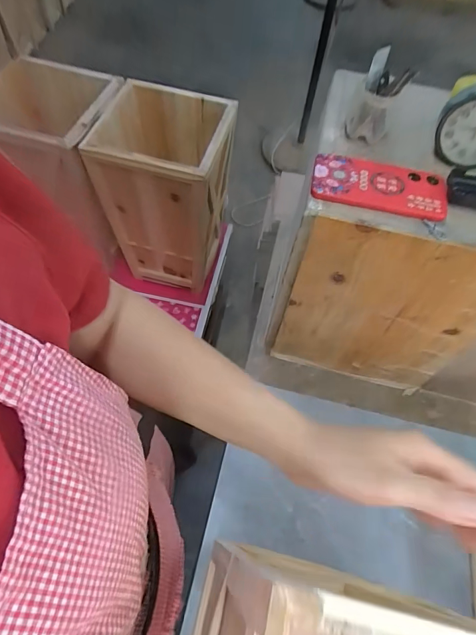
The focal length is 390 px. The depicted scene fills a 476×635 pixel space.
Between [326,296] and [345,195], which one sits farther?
[326,296]

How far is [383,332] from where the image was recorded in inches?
24.03

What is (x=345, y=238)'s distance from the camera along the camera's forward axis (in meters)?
0.472

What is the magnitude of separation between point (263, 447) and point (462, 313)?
384 millimetres

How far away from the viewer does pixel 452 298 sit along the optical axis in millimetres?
521

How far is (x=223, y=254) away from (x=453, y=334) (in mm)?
677

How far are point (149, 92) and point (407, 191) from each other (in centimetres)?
58.9

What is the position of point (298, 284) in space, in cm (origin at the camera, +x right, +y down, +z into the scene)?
(8.6, -4.7, 56.4)

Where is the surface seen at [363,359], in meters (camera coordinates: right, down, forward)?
(0.222, 0.074, 0.696)

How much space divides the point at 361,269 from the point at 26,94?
2.836 feet

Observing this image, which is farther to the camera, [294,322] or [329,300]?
[294,322]

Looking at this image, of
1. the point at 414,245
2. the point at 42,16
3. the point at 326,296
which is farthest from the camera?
the point at 42,16

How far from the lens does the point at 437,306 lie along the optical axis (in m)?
0.539

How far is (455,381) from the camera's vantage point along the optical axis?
709 millimetres

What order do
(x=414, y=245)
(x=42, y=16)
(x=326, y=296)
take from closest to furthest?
1. (x=414, y=245)
2. (x=326, y=296)
3. (x=42, y=16)

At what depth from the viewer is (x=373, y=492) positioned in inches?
10.08

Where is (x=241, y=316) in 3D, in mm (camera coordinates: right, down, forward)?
(14, -3, 1569)

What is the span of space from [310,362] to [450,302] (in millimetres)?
292

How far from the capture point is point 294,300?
59.8 centimetres

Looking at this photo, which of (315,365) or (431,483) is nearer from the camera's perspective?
(431,483)

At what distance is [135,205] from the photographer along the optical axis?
2.803ft

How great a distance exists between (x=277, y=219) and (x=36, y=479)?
955 mm

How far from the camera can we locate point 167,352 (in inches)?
13.42
